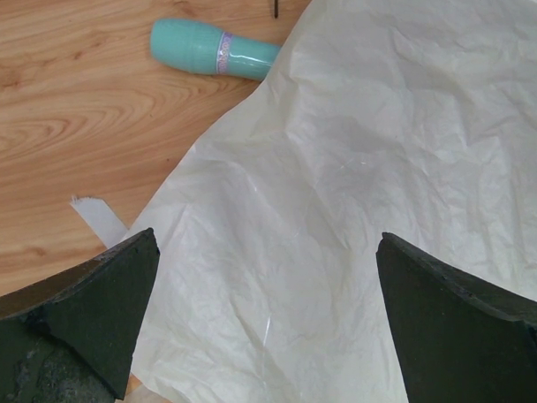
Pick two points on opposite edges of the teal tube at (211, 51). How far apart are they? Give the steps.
Physical size ~ 4.0 cm
Opposite edges: (206, 74), (218, 28)
Size in the image = sqrt((218 - 206)**2 + (74 - 28)**2) = 48 px
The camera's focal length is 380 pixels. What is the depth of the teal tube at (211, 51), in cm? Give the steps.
Distance from the camera = focal length * physical size / size in the image = 380 * 4.0 / 48 = 31.7 cm
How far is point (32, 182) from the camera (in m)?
0.35
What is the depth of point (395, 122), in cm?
34.6
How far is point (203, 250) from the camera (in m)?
0.32
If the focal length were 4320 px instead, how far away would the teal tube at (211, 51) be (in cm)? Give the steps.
Distance from the camera = focal length * physical size / size in the image = 4320 * 4.0 / 48 = 360.0 cm
